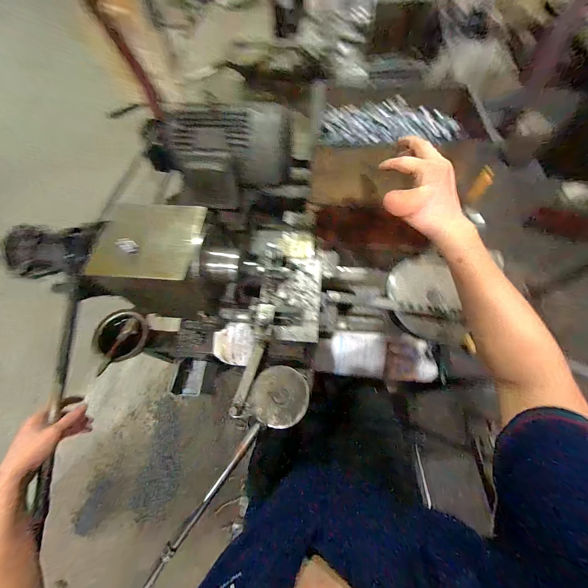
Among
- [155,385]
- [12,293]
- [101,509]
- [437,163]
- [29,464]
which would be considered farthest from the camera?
[155,385]

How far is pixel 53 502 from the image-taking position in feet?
3.129

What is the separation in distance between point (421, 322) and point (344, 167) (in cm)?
38.1

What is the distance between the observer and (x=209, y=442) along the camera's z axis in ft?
4.041

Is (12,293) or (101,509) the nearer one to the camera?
(12,293)

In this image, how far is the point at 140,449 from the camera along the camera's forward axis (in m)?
1.199

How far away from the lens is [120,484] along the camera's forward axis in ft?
3.571

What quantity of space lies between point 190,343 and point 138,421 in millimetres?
867

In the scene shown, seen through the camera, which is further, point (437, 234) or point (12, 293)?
point (12, 293)

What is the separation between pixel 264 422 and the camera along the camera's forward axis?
43.7 cm

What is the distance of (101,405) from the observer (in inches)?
46.96

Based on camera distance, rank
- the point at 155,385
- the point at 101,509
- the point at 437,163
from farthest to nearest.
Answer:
1. the point at 155,385
2. the point at 101,509
3. the point at 437,163

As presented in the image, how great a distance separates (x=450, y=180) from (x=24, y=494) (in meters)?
0.712

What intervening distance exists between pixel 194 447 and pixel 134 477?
0.257 metres

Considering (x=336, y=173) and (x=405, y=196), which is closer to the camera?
(x=405, y=196)

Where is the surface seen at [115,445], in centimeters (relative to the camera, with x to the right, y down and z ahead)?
(-80.9, 68.8, 115.3)

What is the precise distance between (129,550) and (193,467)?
33.6 centimetres

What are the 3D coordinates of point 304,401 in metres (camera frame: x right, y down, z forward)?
(0.018, 0.187, 0.440)

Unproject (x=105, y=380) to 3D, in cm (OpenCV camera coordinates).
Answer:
(-94.3, 43.0, 127.4)

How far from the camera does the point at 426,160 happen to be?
0.306m

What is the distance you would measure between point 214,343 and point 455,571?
602 millimetres

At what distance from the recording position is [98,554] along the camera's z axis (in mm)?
974

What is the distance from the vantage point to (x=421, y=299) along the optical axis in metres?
0.539
